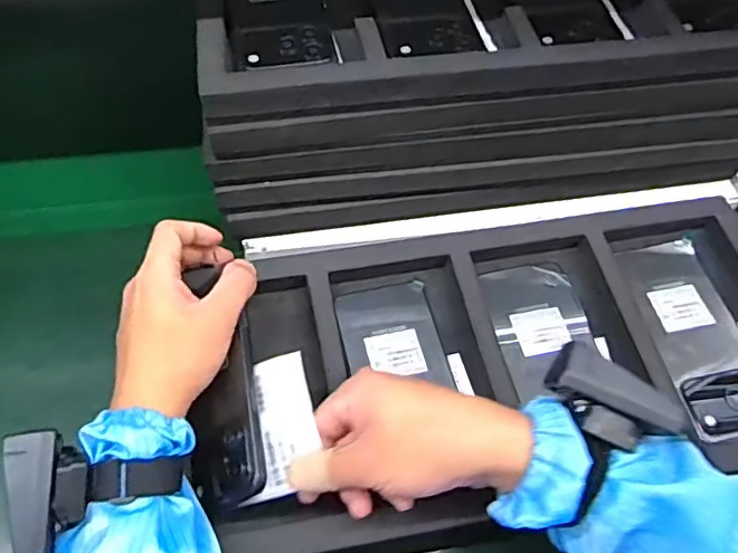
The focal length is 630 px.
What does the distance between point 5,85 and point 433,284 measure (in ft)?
1.763

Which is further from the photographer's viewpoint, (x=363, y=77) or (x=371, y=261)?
(x=371, y=261)

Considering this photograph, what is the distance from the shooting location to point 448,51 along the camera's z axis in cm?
47.3

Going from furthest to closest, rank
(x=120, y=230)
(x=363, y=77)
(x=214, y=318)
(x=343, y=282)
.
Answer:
(x=120, y=230) > (x=343, y=282) > (x=363, y=77) > (x=214, y=318)

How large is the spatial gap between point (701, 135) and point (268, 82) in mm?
372

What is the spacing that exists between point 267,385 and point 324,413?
42mm

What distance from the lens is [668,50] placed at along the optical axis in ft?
1.551

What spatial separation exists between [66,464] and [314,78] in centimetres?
29.2

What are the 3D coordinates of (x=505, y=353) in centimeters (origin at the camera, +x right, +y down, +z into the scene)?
(10.1, 5.8, 47.6)

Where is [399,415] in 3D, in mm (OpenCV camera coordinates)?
(16, 78, 352)

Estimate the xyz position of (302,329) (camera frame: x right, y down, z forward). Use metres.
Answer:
(-0.052, 0.040, 0.478)

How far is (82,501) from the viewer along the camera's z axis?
337 millimetres

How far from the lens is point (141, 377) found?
0.371 m

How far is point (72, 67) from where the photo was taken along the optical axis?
706 mm

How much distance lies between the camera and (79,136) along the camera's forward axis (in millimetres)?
731

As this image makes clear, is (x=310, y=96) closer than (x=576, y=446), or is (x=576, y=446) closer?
(x=576, y=446)

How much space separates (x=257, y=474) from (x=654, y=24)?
436 mm

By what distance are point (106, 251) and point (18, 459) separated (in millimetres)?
251

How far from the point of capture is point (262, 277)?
0.480 m

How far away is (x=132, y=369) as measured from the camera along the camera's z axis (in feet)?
1.237

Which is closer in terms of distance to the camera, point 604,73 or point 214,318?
point 214,318

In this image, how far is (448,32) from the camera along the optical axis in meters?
0.481

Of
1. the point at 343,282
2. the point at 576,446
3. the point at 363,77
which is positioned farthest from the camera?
the point at 343,282
